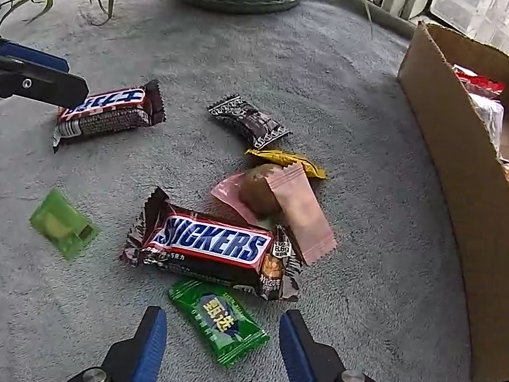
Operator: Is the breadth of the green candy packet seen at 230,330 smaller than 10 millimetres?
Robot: no
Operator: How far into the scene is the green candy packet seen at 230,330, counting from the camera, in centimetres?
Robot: 13.6 centimetres from the camera.
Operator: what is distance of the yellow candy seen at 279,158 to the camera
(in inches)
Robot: That's 6.3 inches.
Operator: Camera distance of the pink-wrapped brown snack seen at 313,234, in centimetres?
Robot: 15.4 centimetres or so.
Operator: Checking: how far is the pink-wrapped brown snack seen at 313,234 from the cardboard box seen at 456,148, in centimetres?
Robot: Approximately 11.1 centimetres.
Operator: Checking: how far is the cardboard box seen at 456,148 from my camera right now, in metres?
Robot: Close to 0.150 metres.
